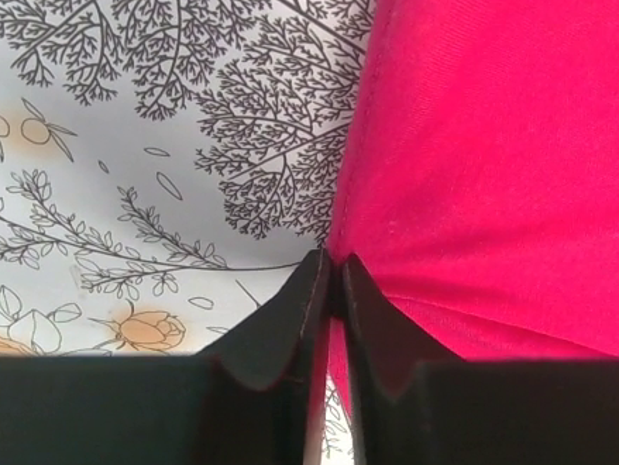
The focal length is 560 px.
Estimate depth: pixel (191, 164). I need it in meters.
0.136 m
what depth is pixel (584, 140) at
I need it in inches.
4.9 in
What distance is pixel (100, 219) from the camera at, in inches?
5.8 in
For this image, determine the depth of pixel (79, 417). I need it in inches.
1.3 in
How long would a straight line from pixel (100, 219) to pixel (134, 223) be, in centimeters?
0.9 cm
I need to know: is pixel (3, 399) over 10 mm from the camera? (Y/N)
Y
